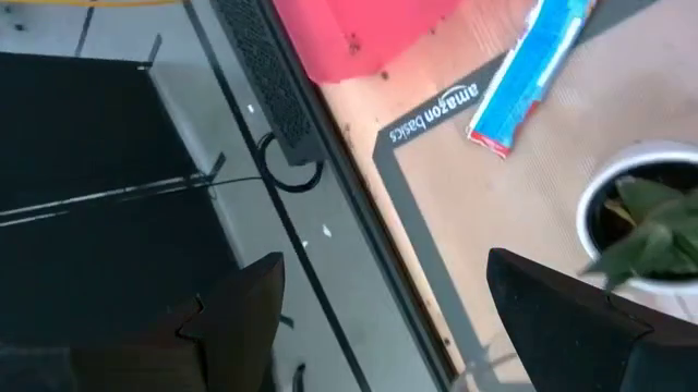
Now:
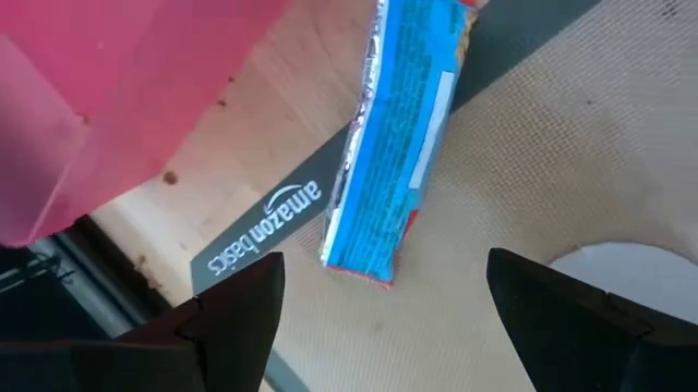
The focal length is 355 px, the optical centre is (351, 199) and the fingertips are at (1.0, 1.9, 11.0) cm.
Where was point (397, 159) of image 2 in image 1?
[535, 65]
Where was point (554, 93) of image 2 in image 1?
[639, 40]
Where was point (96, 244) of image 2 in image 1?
[327, 113]
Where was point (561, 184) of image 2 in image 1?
[636, 98]
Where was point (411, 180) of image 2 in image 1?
[539, 80]
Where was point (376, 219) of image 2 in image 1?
[512, 100]
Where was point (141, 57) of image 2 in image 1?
out of view
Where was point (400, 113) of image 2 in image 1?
[545, 39]
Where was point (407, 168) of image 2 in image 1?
[539, 71]
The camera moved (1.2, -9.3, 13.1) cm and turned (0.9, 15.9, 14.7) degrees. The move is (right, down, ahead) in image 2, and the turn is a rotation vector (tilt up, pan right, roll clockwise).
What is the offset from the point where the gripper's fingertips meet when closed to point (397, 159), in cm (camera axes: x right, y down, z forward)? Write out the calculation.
In image 1: (535, 65)
Lens distortion: small
Corrected for the turn = (535, 65) rotated by (-0.9, -15.9, -14.7) degrees = (389, 55)
Parallax in y = 55 - 159 = -104 px
Pixels from centre = 55 - 199 = -144 px
Depth = (focal length * move down - pixels from centre * move ahead) / parallax = (355 * (-9.3) - (-144) * 13.1) / (-104) = (-3301.5 - (-1886.4)) / (-104) = -1415.1 / (-104) = 13.6 cm
Right of the camera = (x - centre x) * depth / focal length = (397 - 351) * 13.6 / 355 = 1.8 cm
Down from the camera = (y - centre y) * depth / focal length = (159 - 199) * 13.6 / 355 = -1.5 cm
Offset = (right, down, depth) - fingertips = (1.8, -1.5, 13.6) - (1.0, 1.9, 11.0) = (0.8, -3.4, 2.6) cm
If I closed now, would that point be between the fingertips? no
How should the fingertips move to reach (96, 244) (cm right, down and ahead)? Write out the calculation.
In image 1: (327, 113)
Lens distortion: small
Corrected for the turn = (327, 113) rotated by (-0.9, -15.9, -14.7) degrees = (202, 136)
Parallax in y = 136 - 244 = -108 px
Pixels from centre = 136 - 199 = -63 px
Depth = (focal length * move down - pixels from centre * move ahead) / parallax = (355 * (-9.3) - (-63) * 13.1) / (-108) = (-3301.5 - (-825.3)) / (-108) = -2476.2 / (-108) = 22.9 cm
Right of the camera: about -16.7 cm
Down from the camera: about 3.0 cm
Offset = (right, down, depth) - fingertips = (-16.7, 3.0, 22.9) - (1.0, 1.9, 11.0) = (-17.7, 1.1, 11.9) cm
If I closed now, would that point be between the fingertips? no
